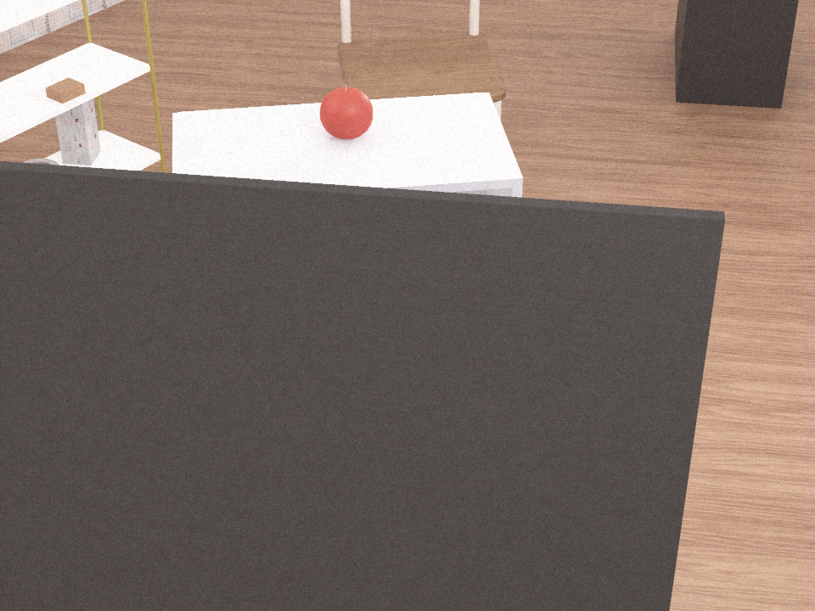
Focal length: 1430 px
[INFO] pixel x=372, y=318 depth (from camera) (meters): 1.9
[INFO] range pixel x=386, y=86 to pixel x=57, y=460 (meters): 2.1
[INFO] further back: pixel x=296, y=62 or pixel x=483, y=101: pixel x=296, y=62
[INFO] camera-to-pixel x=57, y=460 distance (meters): 2.1
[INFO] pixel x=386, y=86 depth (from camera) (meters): 4.0
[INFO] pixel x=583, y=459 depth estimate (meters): 2.0
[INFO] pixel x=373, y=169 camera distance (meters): 2.1
